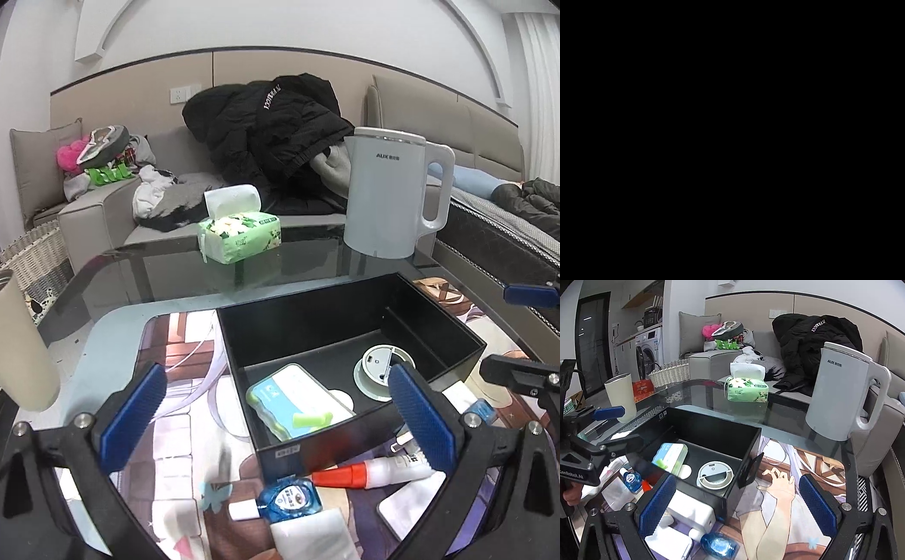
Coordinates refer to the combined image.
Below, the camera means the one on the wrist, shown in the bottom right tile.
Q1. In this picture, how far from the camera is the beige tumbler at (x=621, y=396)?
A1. ~31.5 cm.

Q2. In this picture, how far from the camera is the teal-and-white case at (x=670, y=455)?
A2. ~22.3 cm.

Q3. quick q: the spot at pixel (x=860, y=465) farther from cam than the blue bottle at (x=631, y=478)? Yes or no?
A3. Yes.

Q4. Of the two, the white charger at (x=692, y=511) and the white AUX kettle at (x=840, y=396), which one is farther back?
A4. The white AUX kettle.

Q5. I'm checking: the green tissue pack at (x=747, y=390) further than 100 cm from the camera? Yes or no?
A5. No.

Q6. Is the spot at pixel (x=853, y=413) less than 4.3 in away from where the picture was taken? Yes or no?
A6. No.

